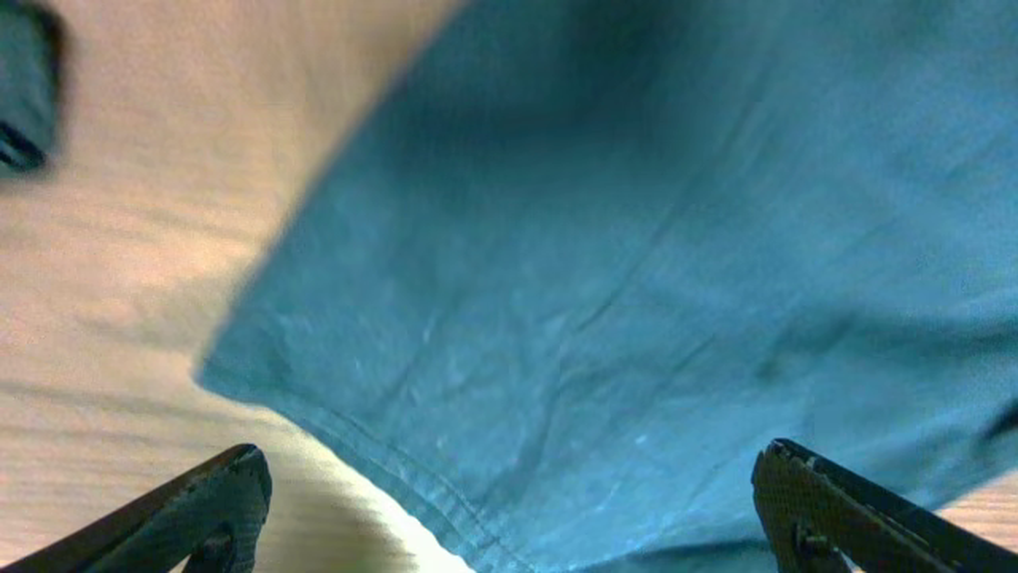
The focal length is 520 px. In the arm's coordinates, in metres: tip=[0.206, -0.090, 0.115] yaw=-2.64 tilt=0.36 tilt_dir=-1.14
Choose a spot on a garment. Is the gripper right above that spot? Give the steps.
Garment: at (644, 253)
Spot straight below the gripper: (503, 337)
Error right in the picture ~ 0.059 m
Error up in the picture ~ 0.036 m
Picture right, in the arm's axes = (cos(yaw), sin(yaw)) = (cos(-2.64), sin(-2.64)) = (-0.877, -0.481)
Picture up, in the arm's axes = (-sin(yaw), cos(yaw)) = (0.481, -0.877)
Move = error right * picture right + error up * picture up = 0.059 * (-0.877, -0.481) + 0.036 * (0.481, -0.877) = (-0.034, -0.060) m
Target = tip + move = (0.206, -0.090) + (-0.034, -0.060) = (0.172, -0.150) m
Length of the move = sqrt((-0.034)**2 + (-0.060)**2) = 0.069 m
Lined up (within 0.02 m)? 0.069 >= 0.02, so no
